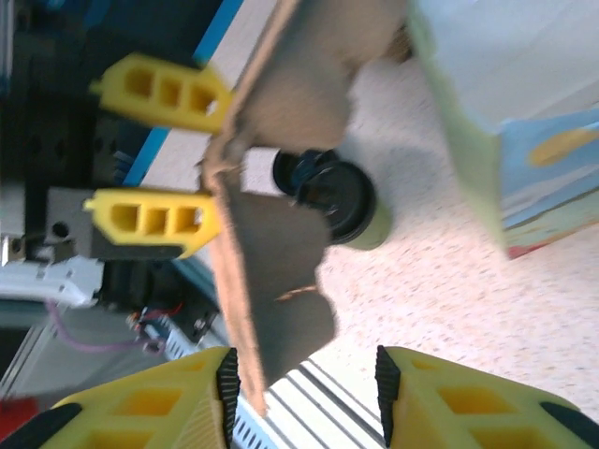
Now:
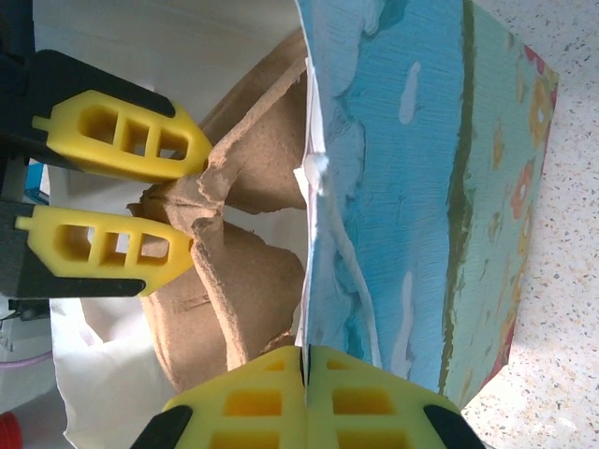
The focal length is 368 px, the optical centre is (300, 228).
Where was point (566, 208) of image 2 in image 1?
out of view
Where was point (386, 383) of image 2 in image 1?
on the gripper
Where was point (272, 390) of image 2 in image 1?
on the gripper
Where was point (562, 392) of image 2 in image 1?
out of view
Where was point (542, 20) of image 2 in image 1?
out of view
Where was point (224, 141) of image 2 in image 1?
moved
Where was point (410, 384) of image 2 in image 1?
on the gripper
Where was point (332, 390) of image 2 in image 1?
on the gripper
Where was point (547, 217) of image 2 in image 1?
out of view
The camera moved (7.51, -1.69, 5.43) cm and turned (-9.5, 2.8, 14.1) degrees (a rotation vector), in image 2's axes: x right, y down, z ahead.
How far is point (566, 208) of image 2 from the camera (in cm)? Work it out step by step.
Same point in image 1: out of view, so can't triangulate
Depth ≈ 27.8 cm
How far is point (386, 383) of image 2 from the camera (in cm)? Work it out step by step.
Same point in image 1: it moves with the camera, so can't triangulate
Depth ≈ 6.9 cm
